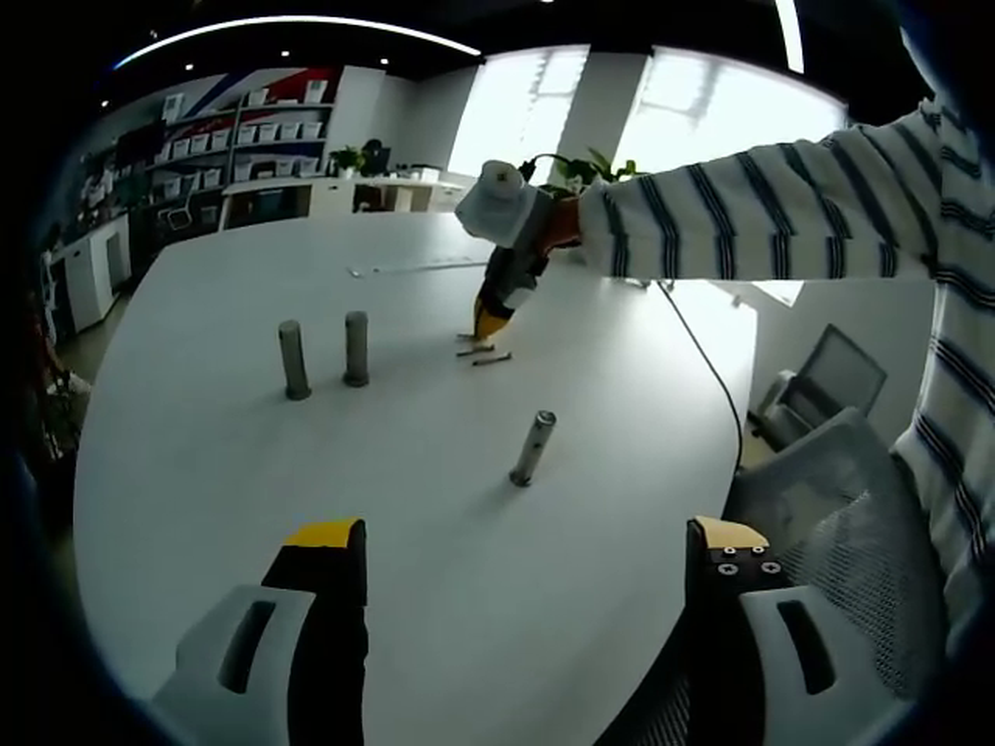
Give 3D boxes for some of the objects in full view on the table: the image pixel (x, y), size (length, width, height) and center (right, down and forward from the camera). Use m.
metal cylinder: [544, 421]; [0.014, 0.010, 0.064]; [0.022, 0.055, 0.219] m

